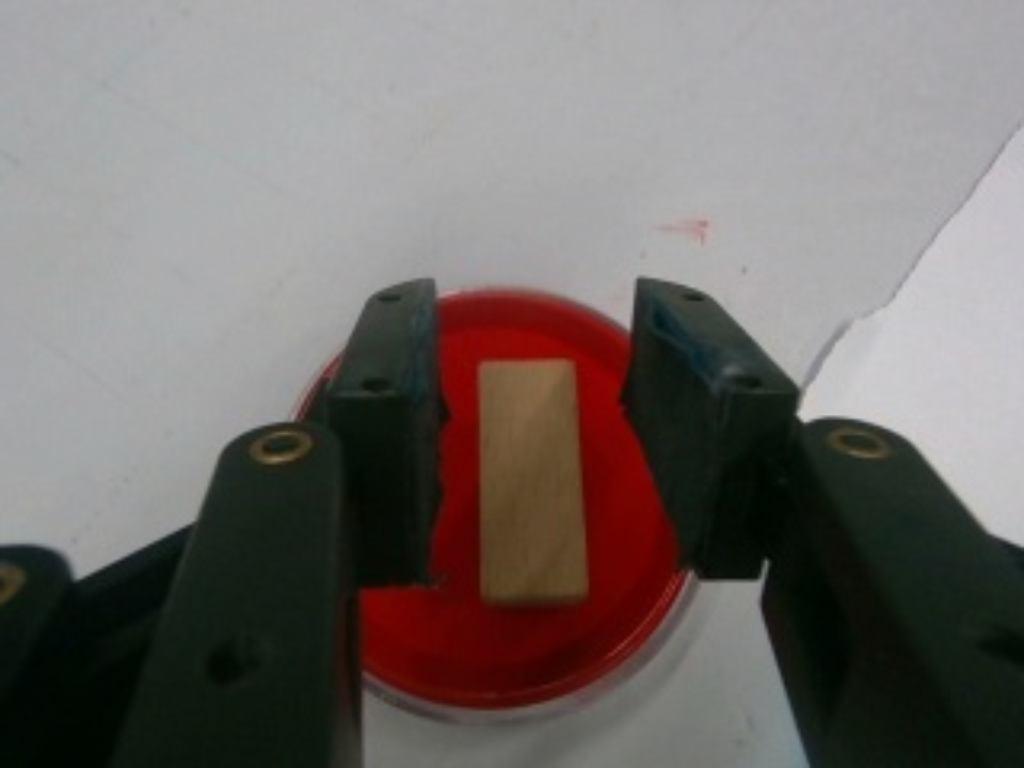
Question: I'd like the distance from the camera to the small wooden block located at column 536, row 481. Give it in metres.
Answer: 0.099 m.

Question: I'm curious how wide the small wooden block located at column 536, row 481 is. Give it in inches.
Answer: 0.6 in.

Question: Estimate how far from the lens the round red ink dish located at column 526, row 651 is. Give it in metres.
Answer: 0.115 m.

